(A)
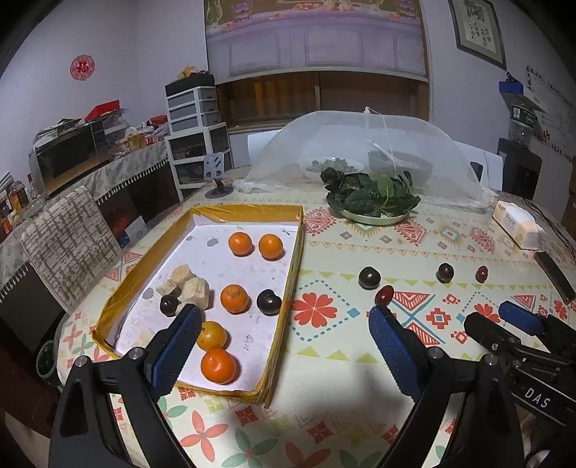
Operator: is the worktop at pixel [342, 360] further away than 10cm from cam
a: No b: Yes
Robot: b
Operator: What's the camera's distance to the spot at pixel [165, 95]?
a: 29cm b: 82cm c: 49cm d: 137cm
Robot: d
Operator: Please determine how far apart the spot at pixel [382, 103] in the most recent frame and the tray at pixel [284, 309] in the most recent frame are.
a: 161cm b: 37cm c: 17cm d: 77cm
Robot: a
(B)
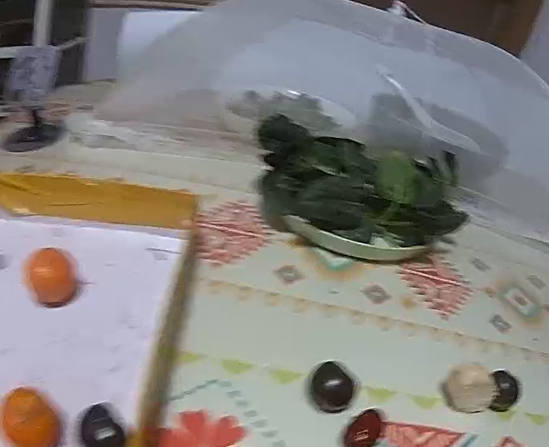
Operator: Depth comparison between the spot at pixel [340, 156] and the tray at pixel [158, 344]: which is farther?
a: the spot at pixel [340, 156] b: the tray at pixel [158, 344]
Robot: a
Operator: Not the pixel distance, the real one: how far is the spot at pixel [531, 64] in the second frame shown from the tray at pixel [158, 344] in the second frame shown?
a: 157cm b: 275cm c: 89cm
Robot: a
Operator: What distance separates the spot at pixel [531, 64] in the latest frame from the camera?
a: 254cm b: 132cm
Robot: b
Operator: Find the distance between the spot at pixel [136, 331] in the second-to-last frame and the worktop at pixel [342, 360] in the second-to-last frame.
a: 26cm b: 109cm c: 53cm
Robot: a
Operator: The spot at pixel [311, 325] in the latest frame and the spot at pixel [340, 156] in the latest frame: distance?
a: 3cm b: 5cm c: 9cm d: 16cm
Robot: d
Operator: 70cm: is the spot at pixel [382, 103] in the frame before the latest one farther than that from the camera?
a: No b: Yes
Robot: b
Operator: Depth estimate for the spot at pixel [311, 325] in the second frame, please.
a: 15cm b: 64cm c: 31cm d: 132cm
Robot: c
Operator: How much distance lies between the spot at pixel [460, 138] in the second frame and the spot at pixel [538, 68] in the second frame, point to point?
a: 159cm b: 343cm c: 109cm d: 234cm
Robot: c
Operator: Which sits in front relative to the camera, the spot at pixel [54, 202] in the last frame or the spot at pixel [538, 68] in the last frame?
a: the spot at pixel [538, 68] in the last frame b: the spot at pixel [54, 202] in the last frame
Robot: b
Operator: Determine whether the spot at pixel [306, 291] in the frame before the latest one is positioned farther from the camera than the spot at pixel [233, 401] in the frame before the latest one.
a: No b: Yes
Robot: b
